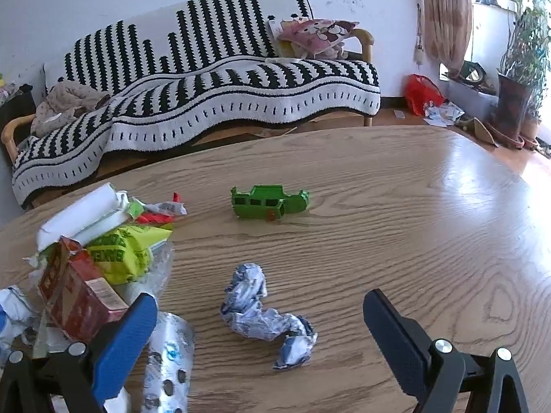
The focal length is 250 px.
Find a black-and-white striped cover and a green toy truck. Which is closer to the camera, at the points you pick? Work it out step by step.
Black-and-white striped cover: at (159, 110), depth ~ 75.2 cm
Green toy truck: at (269, 203), depth ~ 24.9 cm
Comparison: 24.9 < 75.2
Closer to the camera: green toy truck
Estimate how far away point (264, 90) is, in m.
0.796
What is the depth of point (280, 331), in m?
0.155
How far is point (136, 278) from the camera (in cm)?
18.7
